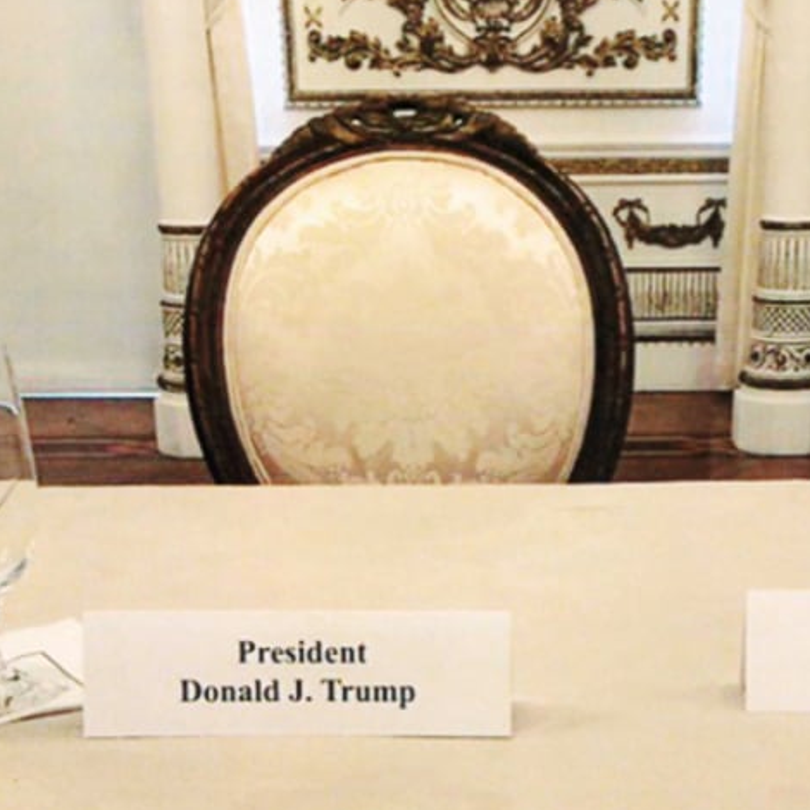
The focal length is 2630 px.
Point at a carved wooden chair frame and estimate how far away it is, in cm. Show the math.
Pixel: (393, 138)
Edges: (197, 259), (617, 259)
Apparent size = 617 − 197 = 420 px
True size ≈ 45.8 cm
Distance = focal length × true size / apparent size = 2630 × 45.8 / 420 = 286.8 cm
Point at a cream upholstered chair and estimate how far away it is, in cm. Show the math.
Pixel: (409, 309)
Edges: (188, 302), (629, 319)
Apparent size = √((629 − 188)² + (319 − 302)²) = 441 px
True size ≈ 48.2 cm
Distance = focal length × true size / apparent size = 2630 × 48.2 / 441 = 287.5 cm
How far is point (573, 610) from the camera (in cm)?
237.6
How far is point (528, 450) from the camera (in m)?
2.88
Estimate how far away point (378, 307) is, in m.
2.87
